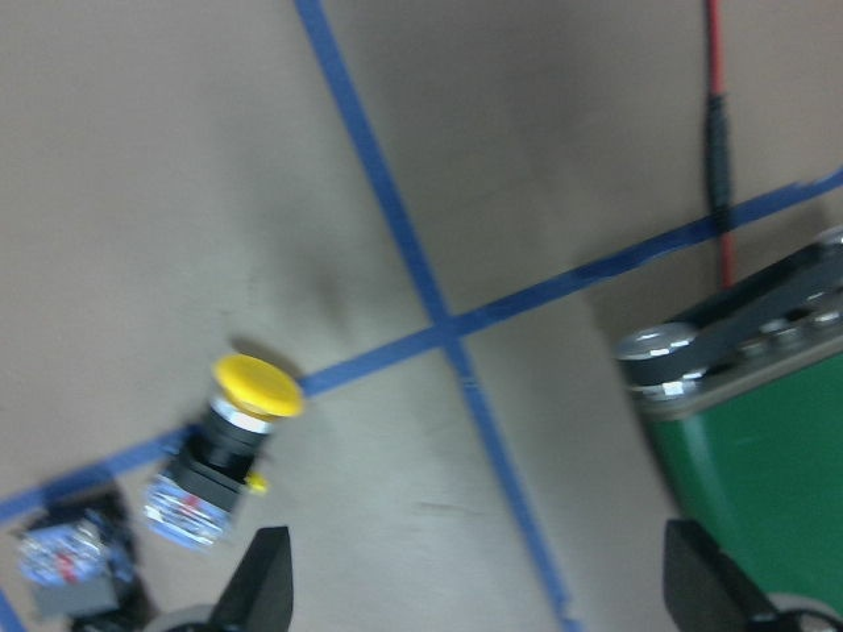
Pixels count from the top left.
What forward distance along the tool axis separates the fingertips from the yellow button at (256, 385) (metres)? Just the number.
0.092
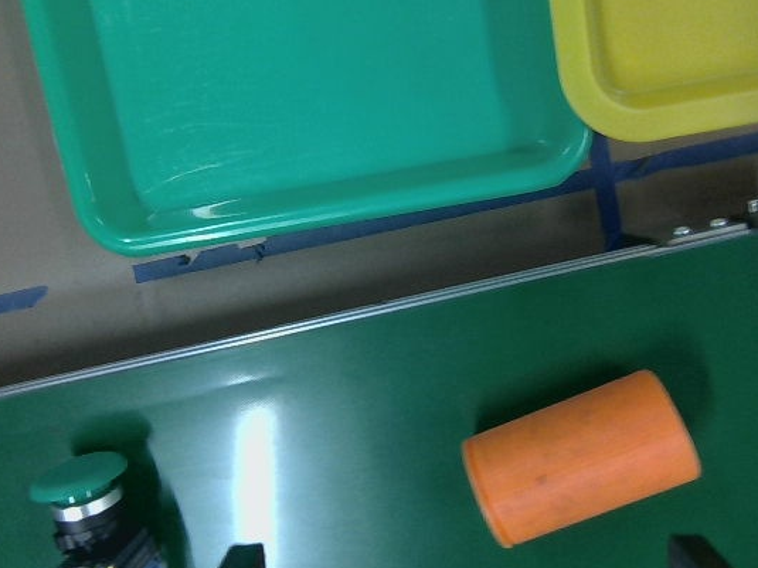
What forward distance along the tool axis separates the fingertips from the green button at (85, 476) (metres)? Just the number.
0.123
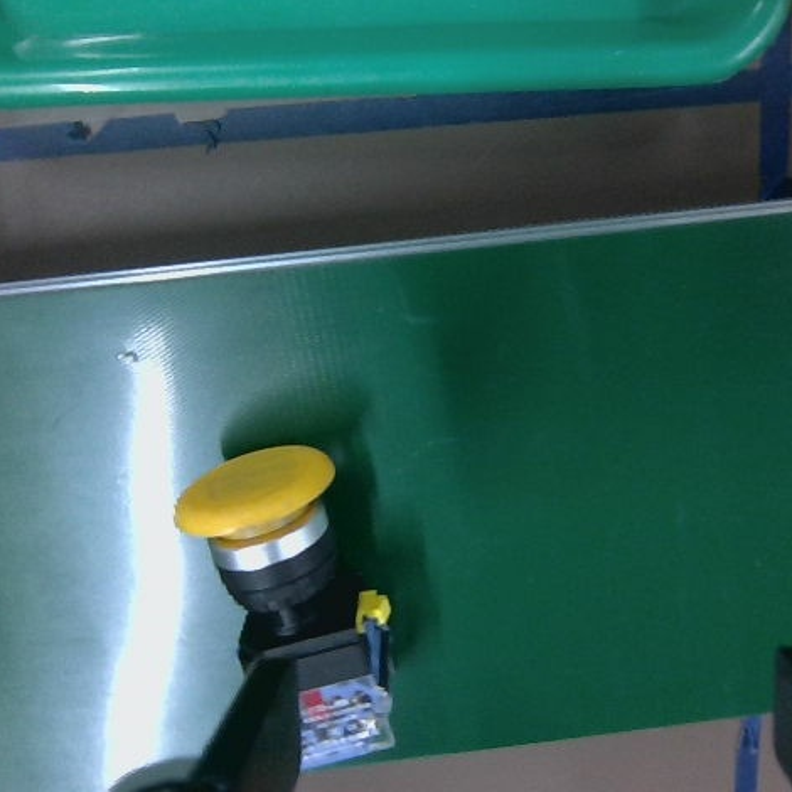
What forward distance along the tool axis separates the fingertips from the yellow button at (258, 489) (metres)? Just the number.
0.028
